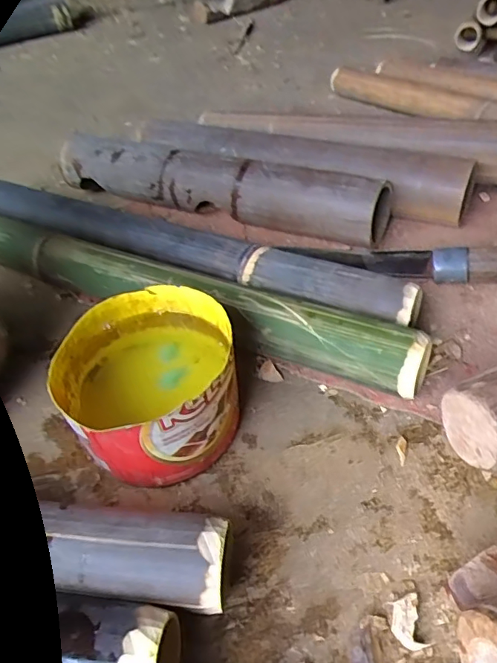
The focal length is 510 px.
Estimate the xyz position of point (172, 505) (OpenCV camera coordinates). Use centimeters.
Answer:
(-6.4, 14.6, 43.3)

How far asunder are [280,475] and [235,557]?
0.078m

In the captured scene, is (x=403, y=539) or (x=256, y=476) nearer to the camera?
(x=403, y=539)

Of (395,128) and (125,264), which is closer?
(125,264)

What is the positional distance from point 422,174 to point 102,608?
0.565 meters

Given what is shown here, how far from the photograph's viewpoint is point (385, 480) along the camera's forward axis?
43.6 centimetres

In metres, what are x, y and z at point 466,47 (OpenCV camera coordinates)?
(0.412, -0.536, 0.976)

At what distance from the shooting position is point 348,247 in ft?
2.111

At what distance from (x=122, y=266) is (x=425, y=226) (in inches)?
15.10

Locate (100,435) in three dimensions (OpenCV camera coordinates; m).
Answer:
(-0.112, 0.079, 0.389)

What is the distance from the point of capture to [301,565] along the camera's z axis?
390 mm

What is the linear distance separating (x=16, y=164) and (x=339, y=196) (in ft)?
2.198

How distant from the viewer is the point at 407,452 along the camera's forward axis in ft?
1.485

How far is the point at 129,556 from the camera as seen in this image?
1.139 feet

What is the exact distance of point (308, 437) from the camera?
473mm

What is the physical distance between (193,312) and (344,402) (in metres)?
0.169

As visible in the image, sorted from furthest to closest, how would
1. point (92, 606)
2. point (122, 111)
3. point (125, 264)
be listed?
1. point (122, 111)
2. point (125, 264)
3. point (92, 606)

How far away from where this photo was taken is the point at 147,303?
496mm

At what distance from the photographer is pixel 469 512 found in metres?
0.409

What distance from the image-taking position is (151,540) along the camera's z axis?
35.1 centimetres

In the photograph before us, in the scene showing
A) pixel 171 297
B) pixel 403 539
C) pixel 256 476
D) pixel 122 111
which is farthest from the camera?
pixel 122 111

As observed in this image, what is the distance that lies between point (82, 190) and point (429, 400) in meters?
0.642

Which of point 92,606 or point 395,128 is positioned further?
point 395,128
